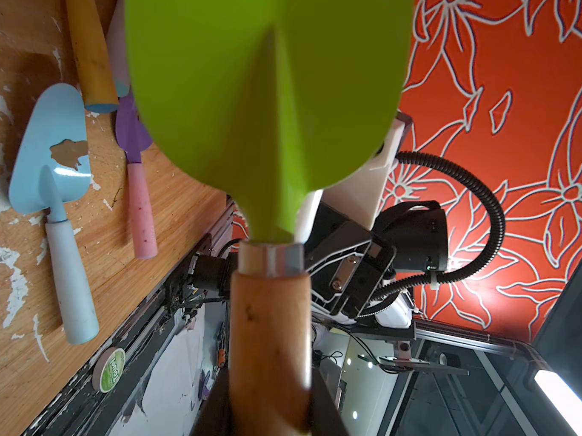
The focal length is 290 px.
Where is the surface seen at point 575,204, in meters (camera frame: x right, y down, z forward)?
(0.675, -0.030, 0.754)

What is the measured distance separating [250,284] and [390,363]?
604mm

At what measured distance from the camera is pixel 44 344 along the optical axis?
8.91 inches

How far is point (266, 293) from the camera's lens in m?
0.07

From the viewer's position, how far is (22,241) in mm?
196

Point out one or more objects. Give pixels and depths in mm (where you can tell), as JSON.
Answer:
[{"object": "green hand trowel", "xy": [267, 85]}, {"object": "light-blue trowel", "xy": [51, 161], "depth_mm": 207}]

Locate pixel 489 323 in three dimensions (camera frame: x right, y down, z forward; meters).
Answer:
(0.569, 0.288, 0.888)

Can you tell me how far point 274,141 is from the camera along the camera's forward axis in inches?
3.04

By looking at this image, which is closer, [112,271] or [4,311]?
[4,311]

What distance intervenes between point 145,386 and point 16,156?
1.236ft

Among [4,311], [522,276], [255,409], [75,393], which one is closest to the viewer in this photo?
[255,409]

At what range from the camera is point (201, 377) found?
0.74 m

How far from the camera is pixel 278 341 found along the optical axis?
0.07 metres

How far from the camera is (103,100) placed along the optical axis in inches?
8.49

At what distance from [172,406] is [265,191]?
641 mm

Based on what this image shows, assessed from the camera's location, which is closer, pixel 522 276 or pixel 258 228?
pixel 258 228

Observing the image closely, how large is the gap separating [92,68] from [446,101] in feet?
2.37

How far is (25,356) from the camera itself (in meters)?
0.21
